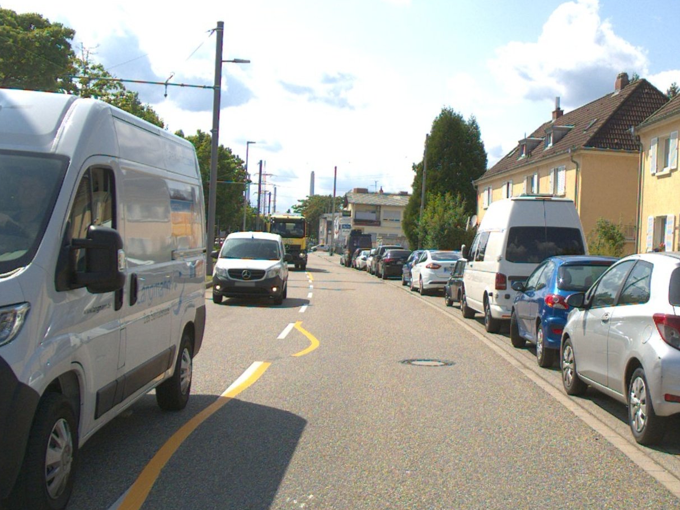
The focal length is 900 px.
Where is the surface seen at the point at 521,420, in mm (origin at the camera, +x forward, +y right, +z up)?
(8010, 1627, -1412)

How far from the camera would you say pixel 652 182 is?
34.3 meters

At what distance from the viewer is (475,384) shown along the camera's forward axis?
10.2m

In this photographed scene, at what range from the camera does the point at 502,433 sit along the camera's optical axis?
24.3 feet

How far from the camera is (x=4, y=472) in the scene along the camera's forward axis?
488 cm

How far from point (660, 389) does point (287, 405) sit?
3.57 m

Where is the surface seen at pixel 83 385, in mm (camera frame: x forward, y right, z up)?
(5553, -1521, -743)

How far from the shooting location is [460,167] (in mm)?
78640

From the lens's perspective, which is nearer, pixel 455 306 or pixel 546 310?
pixel 546 310

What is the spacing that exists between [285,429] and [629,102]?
136ft

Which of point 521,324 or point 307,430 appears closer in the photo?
point 307,430

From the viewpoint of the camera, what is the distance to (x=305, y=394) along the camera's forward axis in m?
9.34

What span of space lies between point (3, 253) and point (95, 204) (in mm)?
1415

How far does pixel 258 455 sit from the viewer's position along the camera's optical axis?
6.64m

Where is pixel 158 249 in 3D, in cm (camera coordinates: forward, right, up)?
(727, -142, 4)

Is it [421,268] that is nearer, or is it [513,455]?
[513,455]

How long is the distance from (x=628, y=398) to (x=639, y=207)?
29.6m

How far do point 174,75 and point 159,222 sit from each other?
105ft

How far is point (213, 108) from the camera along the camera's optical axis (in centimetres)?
3781

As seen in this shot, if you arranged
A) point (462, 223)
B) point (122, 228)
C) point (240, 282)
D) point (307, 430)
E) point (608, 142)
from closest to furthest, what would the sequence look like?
point (122, 228) < point (307, 430) < point (240, 282) < point (608, 142) < point (462, 223)

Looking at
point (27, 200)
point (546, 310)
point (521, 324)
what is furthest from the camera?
point (521, 324)

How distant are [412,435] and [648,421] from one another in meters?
1.89

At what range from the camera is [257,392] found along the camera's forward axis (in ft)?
31.1
